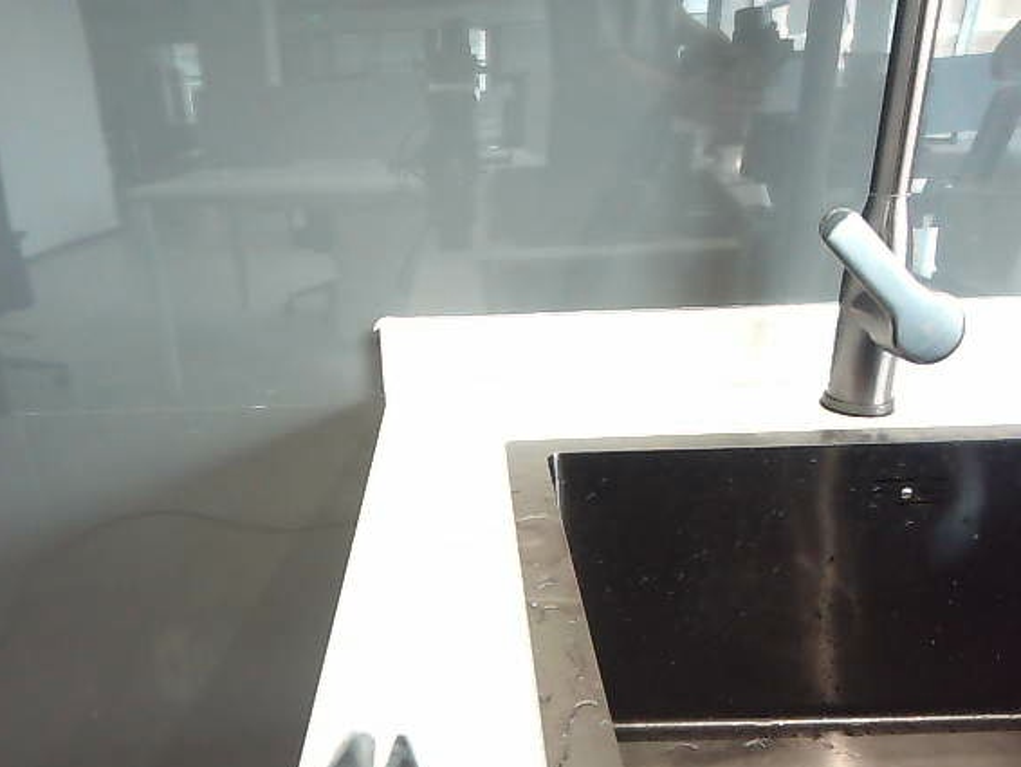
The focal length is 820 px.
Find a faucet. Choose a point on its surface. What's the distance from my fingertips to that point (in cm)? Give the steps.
Where the fingertips would meet: pixel (379, 763), depth ~ 9.5 cm
Faucet: pixel (890, 320), depth ~ 48.4 cm
Forward = object depth - fingertip depth = 48.4 - 9.5 = 38.9 cm
Right of the fingertips ~ 26.3 cm
Down from the fingertips ~ -10.6 cm
Total distance = sqrt(forward**2 + right**2 + down**2) = sqrt(38.9**2 + 26.3**2 + (-10.6)**2) = 48.1 cm
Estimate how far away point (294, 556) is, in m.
0.690
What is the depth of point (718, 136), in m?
0.582
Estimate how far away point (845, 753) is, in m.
0.536
